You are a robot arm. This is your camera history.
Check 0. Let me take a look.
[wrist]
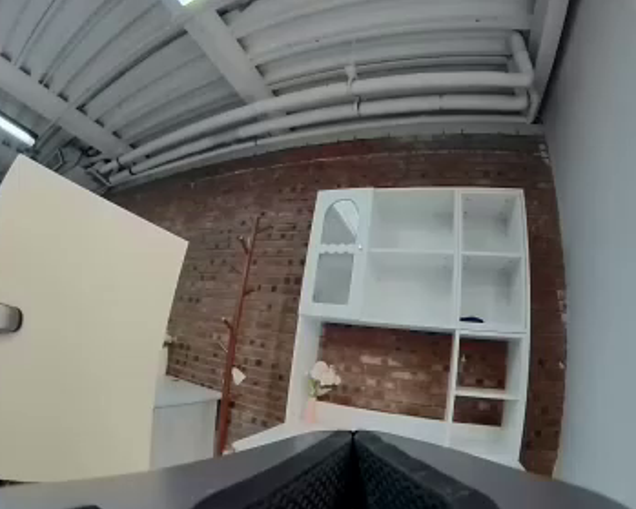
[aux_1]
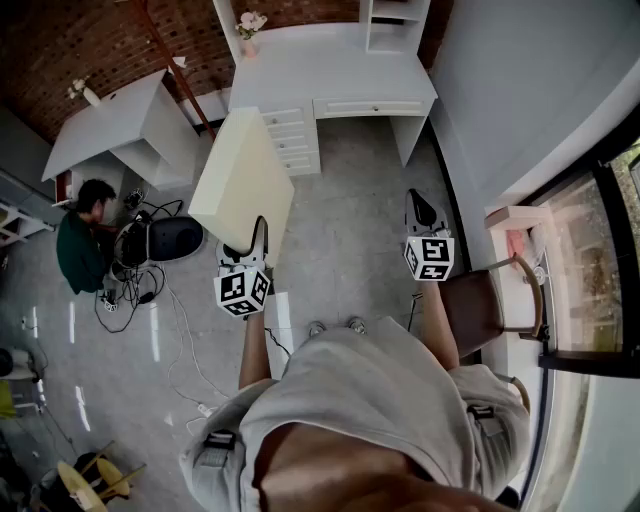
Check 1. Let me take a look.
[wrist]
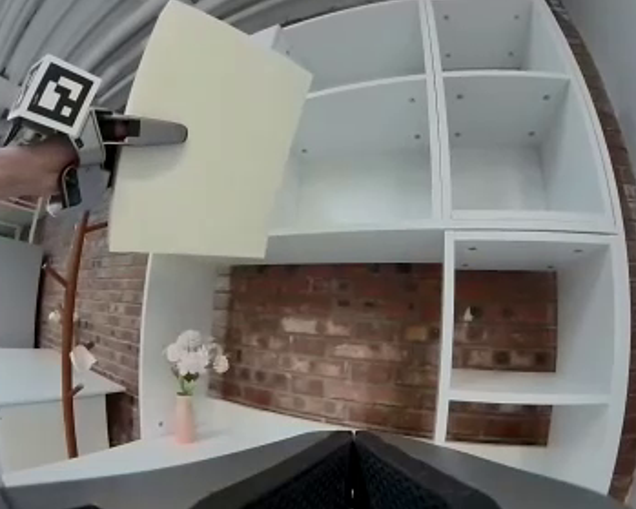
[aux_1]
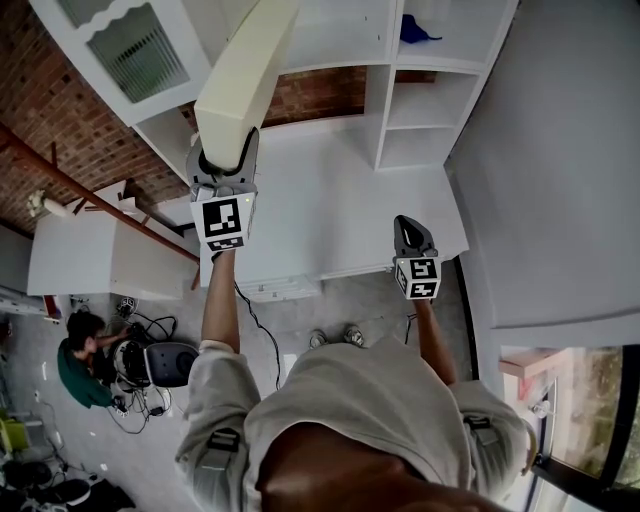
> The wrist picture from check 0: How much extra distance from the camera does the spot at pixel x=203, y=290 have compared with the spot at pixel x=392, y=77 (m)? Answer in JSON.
{"value_m": 0.59}
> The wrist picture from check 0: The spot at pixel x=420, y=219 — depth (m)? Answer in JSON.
{"value_m": 1.44}
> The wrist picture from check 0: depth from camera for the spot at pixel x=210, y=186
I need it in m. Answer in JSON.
{"value_m": 2.36}
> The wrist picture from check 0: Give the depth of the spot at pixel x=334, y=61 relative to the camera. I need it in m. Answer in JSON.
{"value_m": 1.76}
